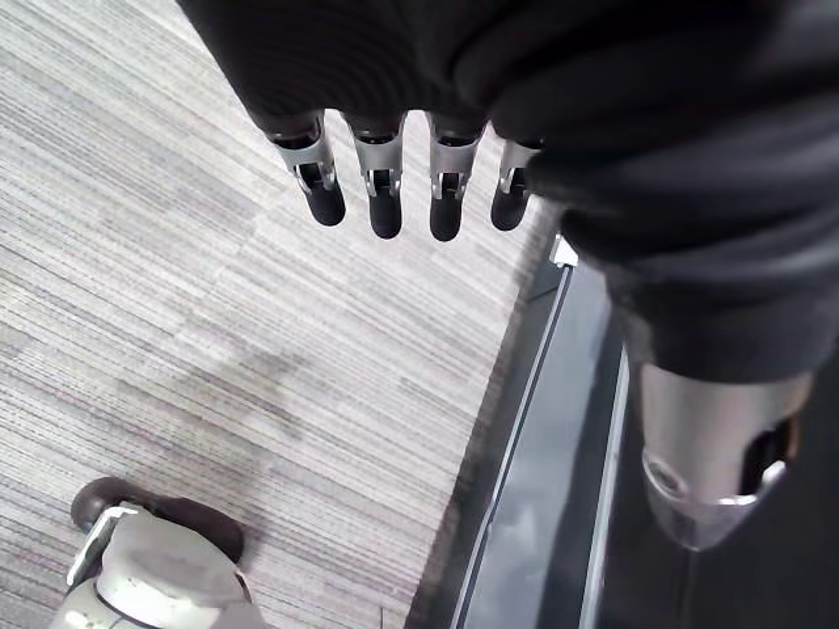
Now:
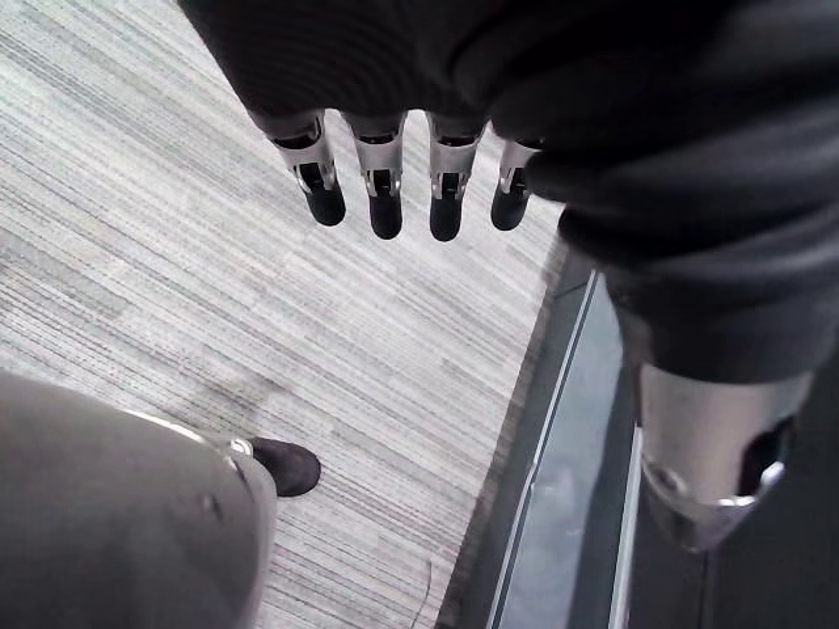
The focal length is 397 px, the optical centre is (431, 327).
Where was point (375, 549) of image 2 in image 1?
[320, 597]
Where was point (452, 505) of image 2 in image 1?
[409, 540]
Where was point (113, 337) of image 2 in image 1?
[13, 379]
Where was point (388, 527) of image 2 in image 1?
[335, 571]
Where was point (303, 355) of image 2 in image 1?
[237, 385]
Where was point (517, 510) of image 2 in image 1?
[471, 557]
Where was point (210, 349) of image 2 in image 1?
[126, 385]
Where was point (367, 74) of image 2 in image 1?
on the gripper
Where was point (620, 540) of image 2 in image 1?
[587, 582]
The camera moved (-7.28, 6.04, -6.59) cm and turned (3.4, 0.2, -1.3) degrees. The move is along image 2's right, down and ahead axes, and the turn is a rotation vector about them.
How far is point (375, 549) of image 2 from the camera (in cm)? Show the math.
Same point in image 1: (320, 597)
Lens distortion: small
With the camera's turn undone = (320, 597) rotated by (-3.4, -0.2, 1.3) degrees = (307, 630)
Disparity in y = 630 - 549 = 81 px
Pixels from centre = 630 - 327 = 303 px
Depth = (focal length * move down - pixels from centre * move ahead) / disparity = (397 * 6.04 - 303 * (-6.59)) / 81 = (2397.88 - (-1996.77)) / 81 = 4394.65 / 81 = 54.3 cm
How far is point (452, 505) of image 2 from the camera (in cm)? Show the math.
Same point in image 1: (409, 540)
Lens distortion: small
With the camera's turn undone = (409, 540) rotated by (-3.4, -0.2, 1.3) degrees = (402, 571)
Disparity in y = 571 - 505 = 66 px
Pixels from centre = 571 - 327 = 244 px
Depth = (focal length * move down - pixels from centre * move ahead) / disparity = (397 * 6.04 - 244 * (-6.59)) / 66 = (2397.88 - (-1607.96)) / 66 = 4005.84 / 66 = 60.7 cm
